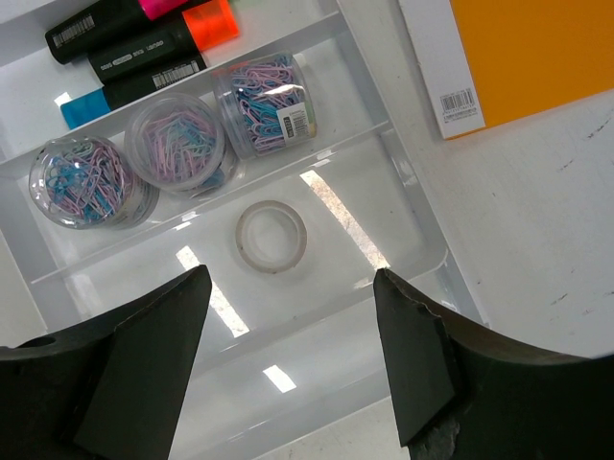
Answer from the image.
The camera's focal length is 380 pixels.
Q: Rotate this image 180 degrees: would the orange folder at (518,48) then appear higher than the tape roll at (244,235)?
a) yes
b) no
A: b
Q: If I slice the image with a vertical cut through the gripper, which piece, left or right, would not contain the highlighters at (144,62)?
a) left
b) right
A: b
Q: If the wrist rolled 180 degrees so the camera is upside down, would the highlighters at (144,62) show up to the left or right of the orange folder at (518,48)?
a) left
b) right
A: b
Q: If this photo were rotated 180 degrees, would the orange folder at (518,48) end up right of centre?
a) no
b) yes
A: a
Q: A graduated filter darkens the photo progressively toward its bottom edge. Which of the orange folder at (518,48) or the tape roll at (244,235) gets darkened more?
a) the orange folder
b) the tape roll
A: b
